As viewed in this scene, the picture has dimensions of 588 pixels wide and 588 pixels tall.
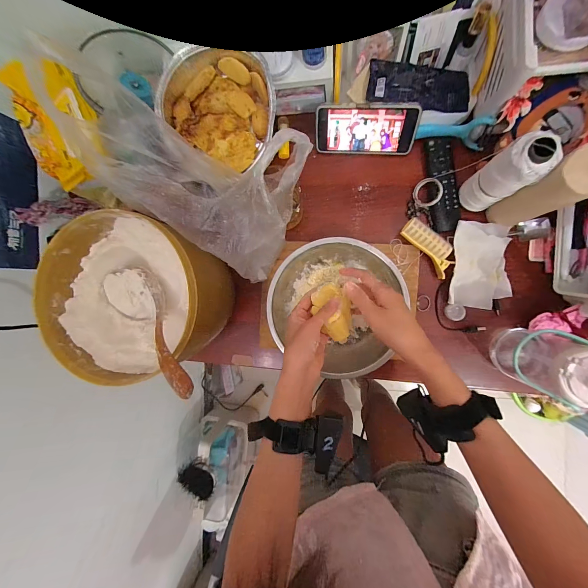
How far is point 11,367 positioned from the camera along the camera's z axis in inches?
21.83

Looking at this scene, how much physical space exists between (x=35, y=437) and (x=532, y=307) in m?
1.05

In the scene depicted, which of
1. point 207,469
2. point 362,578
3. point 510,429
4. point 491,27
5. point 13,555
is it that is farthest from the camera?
point 510,429

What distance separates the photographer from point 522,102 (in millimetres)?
381

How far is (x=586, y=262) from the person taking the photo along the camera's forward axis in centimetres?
44.1

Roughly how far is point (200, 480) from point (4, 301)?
2.738 ft

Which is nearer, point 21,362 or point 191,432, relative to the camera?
point 21,362

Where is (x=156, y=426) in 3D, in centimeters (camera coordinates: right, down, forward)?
(-51.3, 49.4, 101.4)

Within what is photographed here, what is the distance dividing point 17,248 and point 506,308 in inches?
35.86

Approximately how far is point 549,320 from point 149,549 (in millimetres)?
1285

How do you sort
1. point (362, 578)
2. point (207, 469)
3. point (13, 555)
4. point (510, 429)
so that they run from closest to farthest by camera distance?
point (362, 578)
point (13, 555)
point (207, 469)
point (510, 429)

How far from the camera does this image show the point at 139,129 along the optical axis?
33.7cm

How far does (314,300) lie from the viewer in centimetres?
40.2

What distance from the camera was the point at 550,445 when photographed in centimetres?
110.3

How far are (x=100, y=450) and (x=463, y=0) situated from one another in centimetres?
126.6

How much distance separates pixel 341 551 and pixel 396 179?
1.831ft

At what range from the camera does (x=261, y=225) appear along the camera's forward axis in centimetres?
31.7

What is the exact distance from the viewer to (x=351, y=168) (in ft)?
1.67

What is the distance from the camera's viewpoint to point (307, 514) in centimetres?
39.6

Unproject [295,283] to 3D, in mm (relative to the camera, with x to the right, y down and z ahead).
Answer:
(3, -19, 503)

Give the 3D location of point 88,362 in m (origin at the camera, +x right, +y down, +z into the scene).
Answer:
(-0.308, 0.103, 0.408)

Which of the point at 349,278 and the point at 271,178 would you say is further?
the point at 349,278

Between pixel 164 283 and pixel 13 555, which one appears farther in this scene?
pixel 13 555
